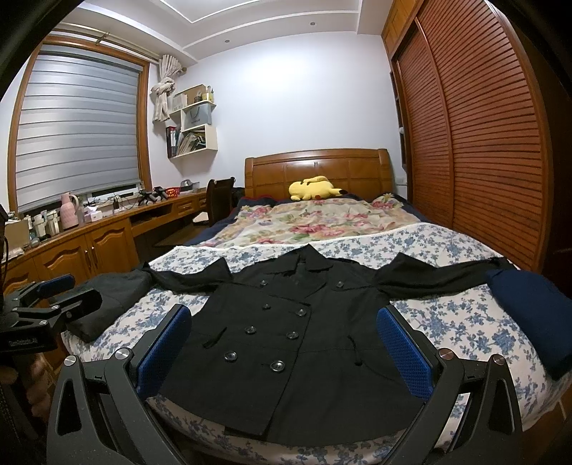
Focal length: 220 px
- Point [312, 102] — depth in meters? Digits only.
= 1.86
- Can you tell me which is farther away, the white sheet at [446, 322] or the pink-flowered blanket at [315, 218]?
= pink-flowered blanket
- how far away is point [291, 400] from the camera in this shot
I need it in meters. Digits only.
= 0.24
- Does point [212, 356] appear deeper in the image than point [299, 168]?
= Nope
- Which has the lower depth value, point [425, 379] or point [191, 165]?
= point [425, 379]
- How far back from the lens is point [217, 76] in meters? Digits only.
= 1.88
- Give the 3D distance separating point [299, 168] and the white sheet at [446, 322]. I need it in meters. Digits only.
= 1.87
